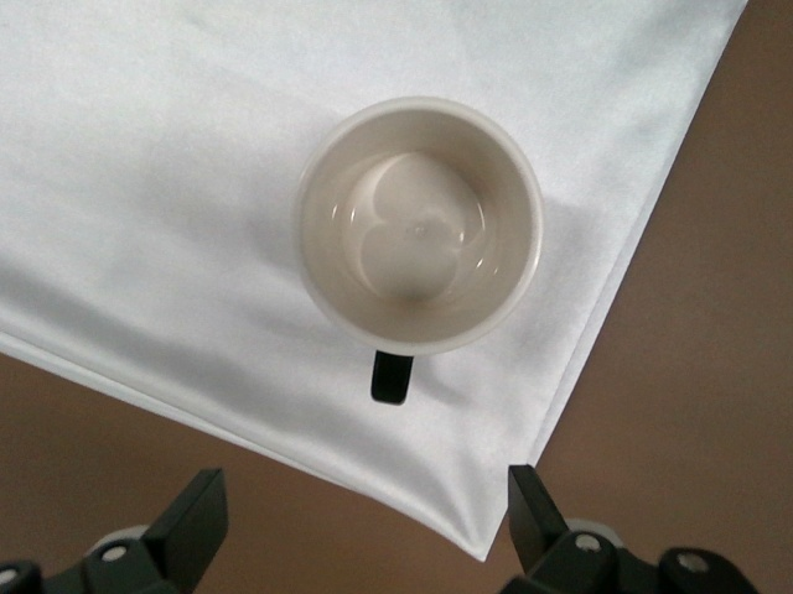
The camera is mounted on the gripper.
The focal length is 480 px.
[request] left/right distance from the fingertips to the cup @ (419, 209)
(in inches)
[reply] right: 0.9
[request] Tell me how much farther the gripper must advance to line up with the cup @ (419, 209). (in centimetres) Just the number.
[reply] 10.5
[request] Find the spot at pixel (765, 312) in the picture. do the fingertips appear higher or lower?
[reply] lower
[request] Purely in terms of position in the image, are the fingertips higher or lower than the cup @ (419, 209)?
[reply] lower
